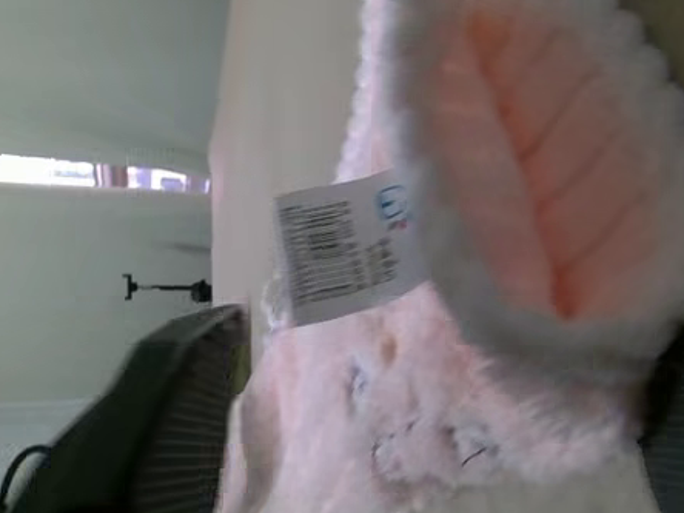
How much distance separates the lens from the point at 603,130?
0.087 meters

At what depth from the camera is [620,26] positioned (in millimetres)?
90

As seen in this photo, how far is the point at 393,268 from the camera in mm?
118

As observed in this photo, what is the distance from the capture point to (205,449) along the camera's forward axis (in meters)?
0.080

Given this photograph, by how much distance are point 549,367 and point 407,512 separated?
10.9cm

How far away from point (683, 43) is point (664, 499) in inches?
2.47

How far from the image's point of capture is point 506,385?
80 millimetres

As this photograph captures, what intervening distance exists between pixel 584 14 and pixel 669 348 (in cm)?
5.3

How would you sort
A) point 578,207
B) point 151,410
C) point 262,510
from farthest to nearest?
point 262,510
point 578,207
point 151,410

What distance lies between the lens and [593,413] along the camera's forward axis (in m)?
0.077

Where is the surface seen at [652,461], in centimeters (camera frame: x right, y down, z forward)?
(4.1, 2.7, 7.8)

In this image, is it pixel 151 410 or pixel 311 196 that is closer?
pixel 151 410

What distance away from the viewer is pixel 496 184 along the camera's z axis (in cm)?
9.1

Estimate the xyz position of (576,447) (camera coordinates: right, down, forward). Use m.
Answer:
(0.031, 0.025, 0.079)

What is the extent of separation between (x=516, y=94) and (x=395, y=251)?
3.6 cm

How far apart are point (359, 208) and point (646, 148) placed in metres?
0.055

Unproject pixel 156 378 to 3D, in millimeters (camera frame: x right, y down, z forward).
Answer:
(-22, 14, 71)

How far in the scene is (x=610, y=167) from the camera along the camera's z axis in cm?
8.5

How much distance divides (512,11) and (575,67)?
19 millimetres

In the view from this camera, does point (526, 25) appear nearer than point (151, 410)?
No

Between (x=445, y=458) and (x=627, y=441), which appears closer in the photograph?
(x=627, y=441)

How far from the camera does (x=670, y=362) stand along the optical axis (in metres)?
0.074

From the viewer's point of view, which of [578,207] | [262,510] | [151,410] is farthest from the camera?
[262,510]
